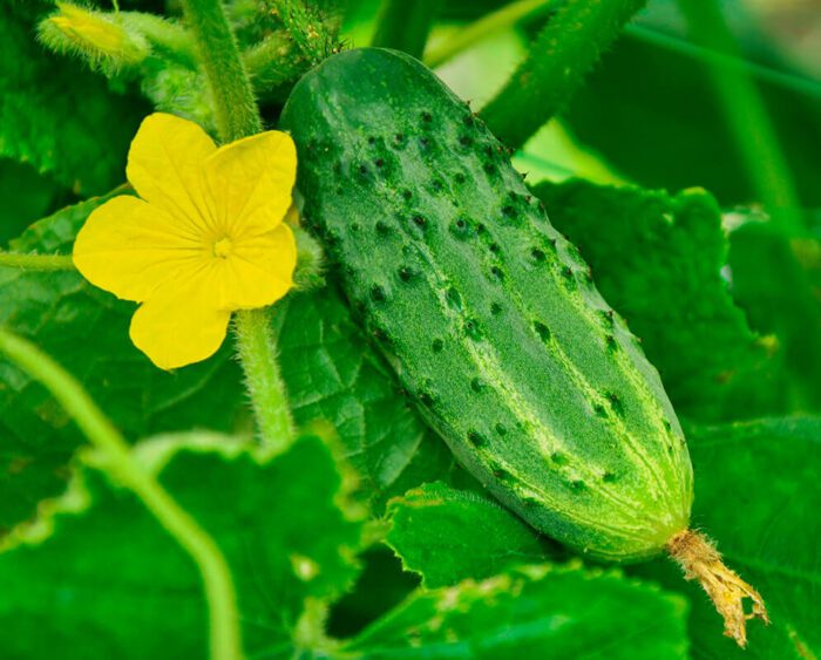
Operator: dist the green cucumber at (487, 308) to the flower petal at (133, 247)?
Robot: About 0.062 meters.
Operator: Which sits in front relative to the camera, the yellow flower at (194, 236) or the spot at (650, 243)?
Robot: The yellow flower at (194, 236).
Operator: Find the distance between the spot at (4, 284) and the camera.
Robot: About 0.323 meters.
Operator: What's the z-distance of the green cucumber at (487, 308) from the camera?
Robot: About 0.298 meters.
